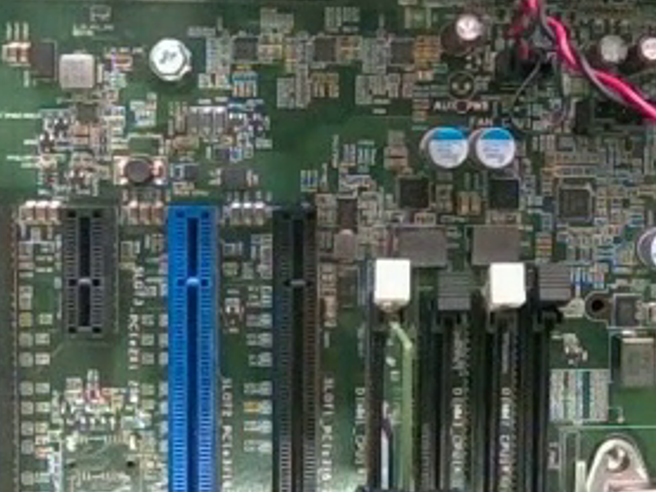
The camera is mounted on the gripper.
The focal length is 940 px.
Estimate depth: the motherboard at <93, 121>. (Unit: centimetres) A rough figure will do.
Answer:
19 centimetres
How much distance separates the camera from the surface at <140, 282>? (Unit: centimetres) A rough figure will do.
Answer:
19 centimetres
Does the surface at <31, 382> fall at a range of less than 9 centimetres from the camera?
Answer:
no
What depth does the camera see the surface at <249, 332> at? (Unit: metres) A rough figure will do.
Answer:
0.19 metres
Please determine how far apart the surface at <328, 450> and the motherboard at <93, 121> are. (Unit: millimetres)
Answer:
82 millimetres
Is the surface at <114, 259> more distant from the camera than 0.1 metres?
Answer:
yes
